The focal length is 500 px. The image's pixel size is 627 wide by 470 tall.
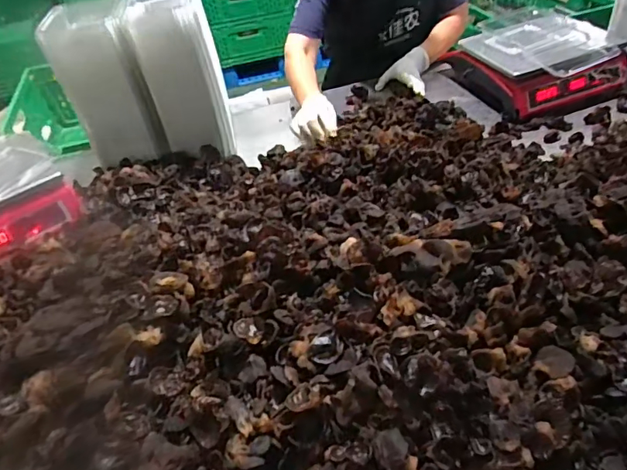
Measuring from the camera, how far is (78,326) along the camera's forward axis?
614 mm

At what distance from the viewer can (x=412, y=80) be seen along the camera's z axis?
117.6 cm

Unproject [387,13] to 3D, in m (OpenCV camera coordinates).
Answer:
(0.191, -0.571, 1.273)

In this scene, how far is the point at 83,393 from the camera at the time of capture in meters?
0.574

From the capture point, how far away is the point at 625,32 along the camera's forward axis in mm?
1127

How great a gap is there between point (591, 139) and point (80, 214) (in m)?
1.007

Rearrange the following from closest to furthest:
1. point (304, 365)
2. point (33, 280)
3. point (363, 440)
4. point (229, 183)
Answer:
1. point (363, 440)
2. point (304, 365)
3. point (33, 280)
4. point (229, 183)

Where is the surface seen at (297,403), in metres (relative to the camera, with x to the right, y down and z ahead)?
(-0.016, 0.180, 0.536)

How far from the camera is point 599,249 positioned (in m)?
0.649

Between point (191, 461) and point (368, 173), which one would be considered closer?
point (191, 461)

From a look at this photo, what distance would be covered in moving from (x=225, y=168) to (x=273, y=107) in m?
0.848

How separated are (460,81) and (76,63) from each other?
2.825 ft

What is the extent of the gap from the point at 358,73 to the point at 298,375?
1032 mm

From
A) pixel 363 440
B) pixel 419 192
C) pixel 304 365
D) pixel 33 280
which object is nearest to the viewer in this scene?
pixel 363 440

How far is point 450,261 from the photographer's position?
2.000 feet

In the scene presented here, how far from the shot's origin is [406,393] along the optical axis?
526mm

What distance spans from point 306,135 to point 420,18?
0.596 meters

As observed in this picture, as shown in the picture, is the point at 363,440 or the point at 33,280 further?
the point at 33,280

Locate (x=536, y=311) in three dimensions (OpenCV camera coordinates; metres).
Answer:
(0.275, 0.094, 0.600)

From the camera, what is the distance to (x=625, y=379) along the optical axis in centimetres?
52.7

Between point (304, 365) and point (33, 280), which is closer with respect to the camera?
point (304, 365)

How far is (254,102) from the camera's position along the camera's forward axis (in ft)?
5.933

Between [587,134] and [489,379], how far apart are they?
724 millimetres
